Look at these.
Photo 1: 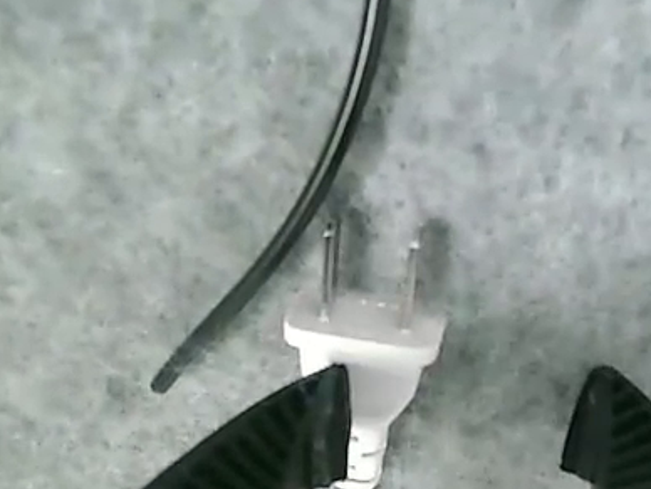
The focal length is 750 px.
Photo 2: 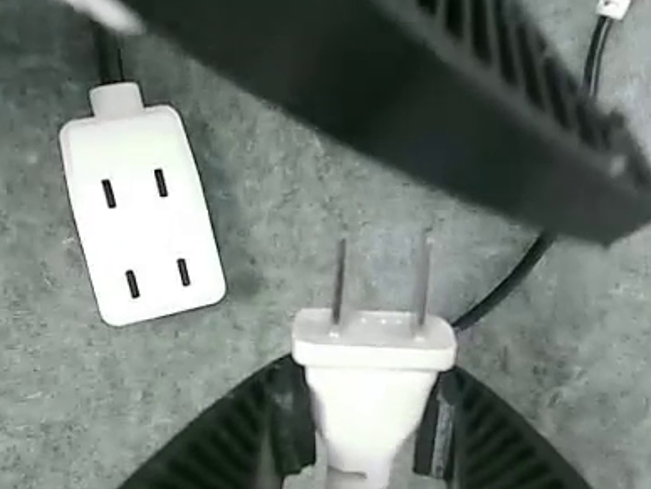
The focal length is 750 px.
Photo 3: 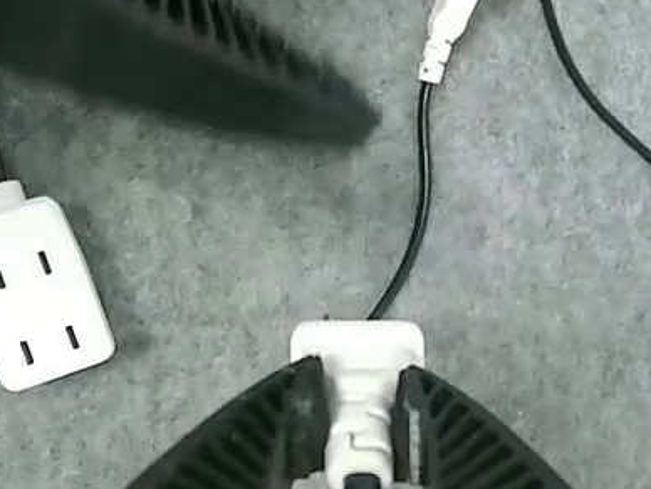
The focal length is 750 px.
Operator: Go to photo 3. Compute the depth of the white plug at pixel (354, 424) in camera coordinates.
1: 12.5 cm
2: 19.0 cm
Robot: 1
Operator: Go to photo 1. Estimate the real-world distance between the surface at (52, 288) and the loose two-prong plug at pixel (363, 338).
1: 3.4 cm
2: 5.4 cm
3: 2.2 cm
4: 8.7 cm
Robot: 2
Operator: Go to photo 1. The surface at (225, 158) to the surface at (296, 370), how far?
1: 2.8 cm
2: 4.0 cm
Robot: 2
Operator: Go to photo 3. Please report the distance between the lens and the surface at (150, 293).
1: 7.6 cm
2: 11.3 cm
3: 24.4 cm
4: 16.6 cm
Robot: 3
